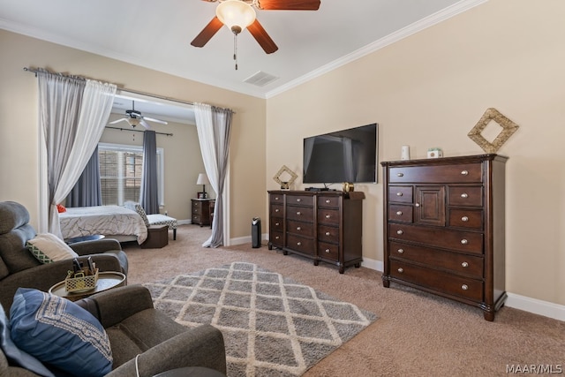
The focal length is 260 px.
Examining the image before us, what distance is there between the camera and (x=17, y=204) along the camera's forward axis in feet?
7.53

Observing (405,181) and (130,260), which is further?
(130,260)

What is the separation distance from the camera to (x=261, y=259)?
13.3ft

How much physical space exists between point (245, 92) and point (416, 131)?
10.9 ft

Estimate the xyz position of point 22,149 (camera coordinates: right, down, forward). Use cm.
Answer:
(-317, -47, 321)

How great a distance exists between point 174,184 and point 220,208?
10.8 ft

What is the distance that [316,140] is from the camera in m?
4.32

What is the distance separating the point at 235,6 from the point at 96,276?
7.54ft

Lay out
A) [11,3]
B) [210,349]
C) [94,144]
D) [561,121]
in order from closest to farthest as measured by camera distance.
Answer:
1. [210,349]
2. [561,121]
3. [11,3]
4. [94,144]

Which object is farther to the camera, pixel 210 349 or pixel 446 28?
pixel 446 28

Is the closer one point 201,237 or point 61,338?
point 61,338

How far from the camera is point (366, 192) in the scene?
145 inches

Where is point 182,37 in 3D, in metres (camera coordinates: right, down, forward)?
(-1.30, -1.95, 3.41)

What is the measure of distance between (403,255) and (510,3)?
8.69 feet

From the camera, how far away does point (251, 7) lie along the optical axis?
2.22m

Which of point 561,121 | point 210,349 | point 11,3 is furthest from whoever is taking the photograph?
point 11,3

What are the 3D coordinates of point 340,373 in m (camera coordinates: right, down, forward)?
(0.36, 1.15, 1.64)

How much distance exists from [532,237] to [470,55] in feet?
6.20

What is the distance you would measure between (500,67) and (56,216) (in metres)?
5.30

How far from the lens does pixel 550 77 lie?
231 cm

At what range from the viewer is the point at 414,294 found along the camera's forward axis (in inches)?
109

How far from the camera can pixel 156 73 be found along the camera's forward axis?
4.18 meters

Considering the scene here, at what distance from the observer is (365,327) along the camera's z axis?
2.13 m
